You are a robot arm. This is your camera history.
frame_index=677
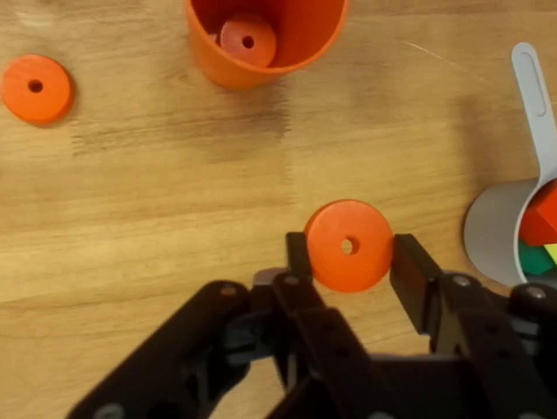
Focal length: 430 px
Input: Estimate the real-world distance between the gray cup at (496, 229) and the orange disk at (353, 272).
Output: 16.7 cm
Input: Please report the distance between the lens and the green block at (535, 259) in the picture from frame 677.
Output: 29.6 cm
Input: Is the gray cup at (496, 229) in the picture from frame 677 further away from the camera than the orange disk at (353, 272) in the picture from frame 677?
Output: yes
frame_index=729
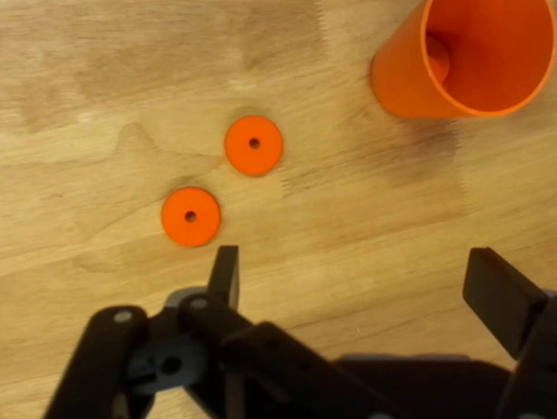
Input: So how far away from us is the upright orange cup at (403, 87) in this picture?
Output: 24.4 cm
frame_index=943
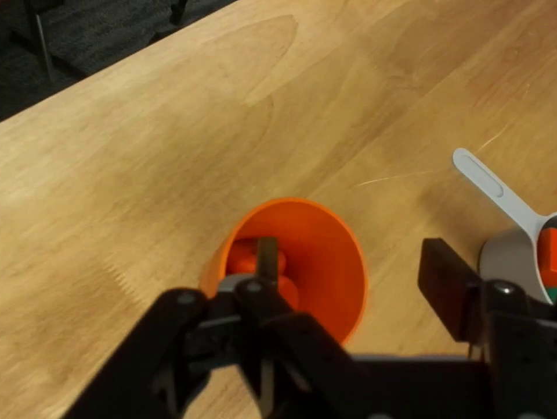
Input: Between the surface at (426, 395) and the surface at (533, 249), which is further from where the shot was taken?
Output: the surface at (533, 249)
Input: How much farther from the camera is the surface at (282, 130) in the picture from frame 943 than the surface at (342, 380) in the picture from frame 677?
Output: 23.4 cm
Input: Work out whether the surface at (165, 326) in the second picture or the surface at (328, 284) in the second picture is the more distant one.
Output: the surface at (328, 284) in the second picture
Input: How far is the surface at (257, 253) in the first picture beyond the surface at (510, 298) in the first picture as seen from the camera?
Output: 16.1 cm
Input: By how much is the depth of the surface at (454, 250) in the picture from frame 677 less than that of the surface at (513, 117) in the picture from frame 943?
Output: 9.6 cm
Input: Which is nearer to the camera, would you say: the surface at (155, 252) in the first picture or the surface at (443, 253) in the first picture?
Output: the surface at (155, 252) in the first picture
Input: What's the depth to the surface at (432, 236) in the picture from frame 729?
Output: 30.9 cm
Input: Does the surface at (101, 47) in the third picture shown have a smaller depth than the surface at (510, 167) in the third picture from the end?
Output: no
